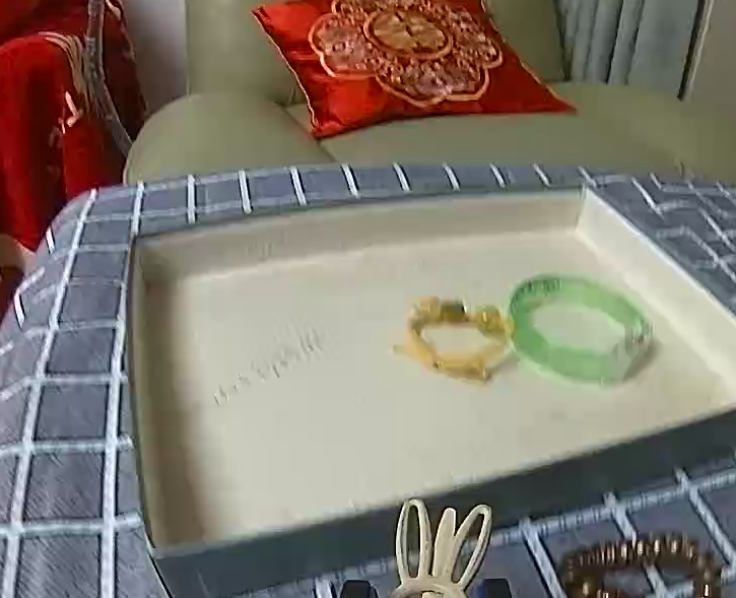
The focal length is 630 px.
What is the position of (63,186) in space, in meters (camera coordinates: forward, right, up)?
(0.787, -0.416, 0.173)

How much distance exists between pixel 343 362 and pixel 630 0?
1224 mm

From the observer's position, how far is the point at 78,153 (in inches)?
29.98

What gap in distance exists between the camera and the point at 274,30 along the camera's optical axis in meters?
1.02

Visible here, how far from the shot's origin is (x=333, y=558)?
19.1cm

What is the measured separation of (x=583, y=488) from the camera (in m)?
0.22

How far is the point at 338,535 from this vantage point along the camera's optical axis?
0.601 ft

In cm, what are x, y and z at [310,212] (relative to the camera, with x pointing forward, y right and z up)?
(35.6, -3.3, 5.0)

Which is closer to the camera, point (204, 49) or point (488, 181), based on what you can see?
point (488, 181)

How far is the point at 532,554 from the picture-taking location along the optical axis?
205 mm

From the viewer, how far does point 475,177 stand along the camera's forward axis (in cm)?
48.7

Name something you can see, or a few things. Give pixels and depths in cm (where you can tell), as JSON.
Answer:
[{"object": "cream rabbit-ear hair clip", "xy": [433, 588], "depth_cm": 12.1}, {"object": "gold bracelet", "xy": [454, 349]}, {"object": "brown bead bracelet", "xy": [645, 583]}, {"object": "grey tray", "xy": [492, 527]}, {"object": "green bangle", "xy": [581, 329]}]

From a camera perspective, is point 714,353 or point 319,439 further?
point 714,353

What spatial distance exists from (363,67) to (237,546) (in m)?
0.85

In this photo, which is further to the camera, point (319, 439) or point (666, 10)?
point (666, 10)

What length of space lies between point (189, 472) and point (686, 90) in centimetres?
134.5

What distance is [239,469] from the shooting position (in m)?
0.23

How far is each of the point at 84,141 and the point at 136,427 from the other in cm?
67.8
